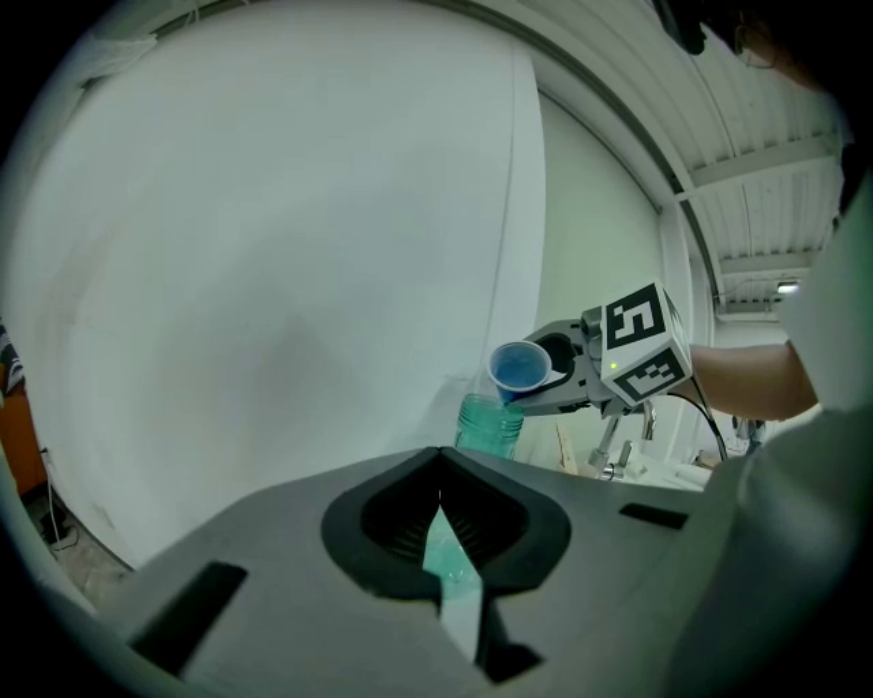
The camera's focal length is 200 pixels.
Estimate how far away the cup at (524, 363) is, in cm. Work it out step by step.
Physical size ≈ 7.5 cm
Edges: (492, 380), (546, 353)
Apparent size = √((546 − 492)² + (380 − 353)²) = 60 px
Distance from the camera = focal length × physical size / apparent size = 200 × 7.5 / 60 = 25.0 cm
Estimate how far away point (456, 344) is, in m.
0.302
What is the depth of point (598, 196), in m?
0.625
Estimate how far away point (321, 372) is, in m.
0.249
